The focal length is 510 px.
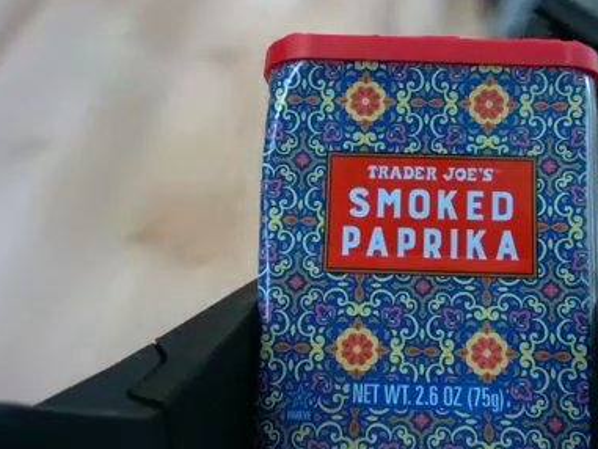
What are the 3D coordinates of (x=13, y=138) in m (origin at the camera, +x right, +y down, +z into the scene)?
(-0.131, -0.040, 0.257)

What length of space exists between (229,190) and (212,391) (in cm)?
22.0

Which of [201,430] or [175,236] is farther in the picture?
[175,236]

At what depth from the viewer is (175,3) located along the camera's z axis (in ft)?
1.112

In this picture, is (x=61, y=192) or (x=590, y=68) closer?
(x=590, y=68)

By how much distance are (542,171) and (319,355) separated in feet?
0.159

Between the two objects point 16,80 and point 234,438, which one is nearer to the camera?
point 234,438

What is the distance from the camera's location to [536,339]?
0.256 feet

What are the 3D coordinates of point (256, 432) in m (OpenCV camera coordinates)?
(-0.006, 0.034, 0.086)

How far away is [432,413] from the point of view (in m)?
0.080

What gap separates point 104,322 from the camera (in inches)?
9.20

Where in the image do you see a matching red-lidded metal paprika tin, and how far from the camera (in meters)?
(429, 250), 0.083 meters

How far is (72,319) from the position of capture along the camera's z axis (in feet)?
0.754

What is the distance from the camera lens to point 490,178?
0.083 meters

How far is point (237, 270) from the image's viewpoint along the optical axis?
268 mm

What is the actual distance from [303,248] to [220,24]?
0.299 metres

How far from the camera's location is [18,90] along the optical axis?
0.885 ft

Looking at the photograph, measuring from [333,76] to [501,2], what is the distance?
524 millimetres
